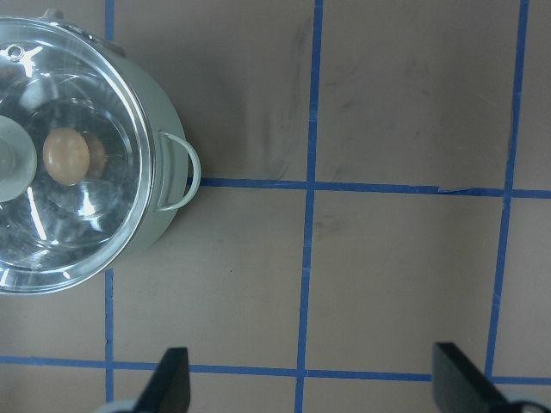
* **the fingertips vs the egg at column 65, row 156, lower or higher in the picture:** Lower.
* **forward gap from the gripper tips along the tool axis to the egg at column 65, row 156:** 24.5 centimeters.
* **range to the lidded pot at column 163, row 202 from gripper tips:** 24.6 centimeters.
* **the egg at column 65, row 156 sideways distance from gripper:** Left: 22.3 centimeters.
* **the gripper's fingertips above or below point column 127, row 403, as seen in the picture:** Above.
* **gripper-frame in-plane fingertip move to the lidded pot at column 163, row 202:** Left: 11.8 centimeters, then up: 4.3 centimeters.
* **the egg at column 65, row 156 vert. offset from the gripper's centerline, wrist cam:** Up: 8.6 centimeters.
